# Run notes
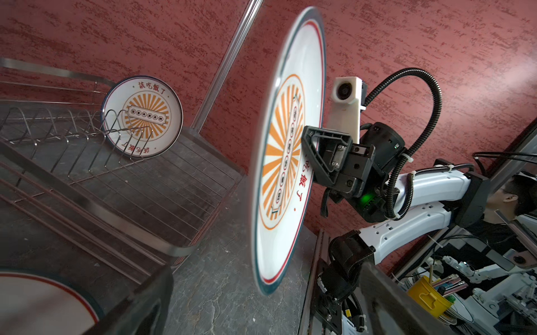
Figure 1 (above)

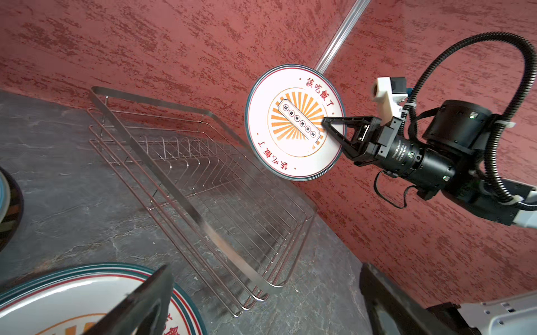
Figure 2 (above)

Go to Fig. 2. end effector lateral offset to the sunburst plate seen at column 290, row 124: Right by 4.4 centimetres
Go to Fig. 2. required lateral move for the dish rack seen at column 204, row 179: Left
